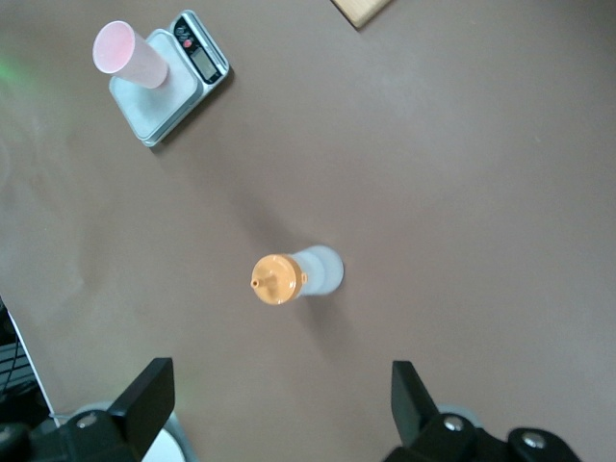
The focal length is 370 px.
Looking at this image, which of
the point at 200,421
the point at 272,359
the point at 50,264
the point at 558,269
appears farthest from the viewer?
the point at 50,264

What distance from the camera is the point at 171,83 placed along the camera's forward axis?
0.60 metres

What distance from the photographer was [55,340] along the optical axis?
2.420 ft

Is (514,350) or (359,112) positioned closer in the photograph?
(514,350)

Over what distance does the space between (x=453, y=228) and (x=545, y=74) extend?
0.22m

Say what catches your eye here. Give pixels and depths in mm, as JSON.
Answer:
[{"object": "bottle", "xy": [316, 270], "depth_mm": 450}]

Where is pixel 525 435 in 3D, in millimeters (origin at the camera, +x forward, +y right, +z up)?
(97, 57, -54)

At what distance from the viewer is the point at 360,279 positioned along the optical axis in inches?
20.76

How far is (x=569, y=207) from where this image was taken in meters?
0.44

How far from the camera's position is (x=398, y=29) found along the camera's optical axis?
0.52 m

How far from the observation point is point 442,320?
0.49 meters

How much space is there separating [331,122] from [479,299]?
1.041 feet

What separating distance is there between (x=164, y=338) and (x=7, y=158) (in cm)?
55.0

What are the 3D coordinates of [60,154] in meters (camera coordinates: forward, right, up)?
(0.743, -0.504, 0.157)

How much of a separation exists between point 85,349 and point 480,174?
754 millimetres

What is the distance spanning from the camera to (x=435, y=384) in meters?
0.49

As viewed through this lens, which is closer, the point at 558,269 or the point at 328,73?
the point at 558,269

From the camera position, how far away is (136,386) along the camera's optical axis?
4.93 inches
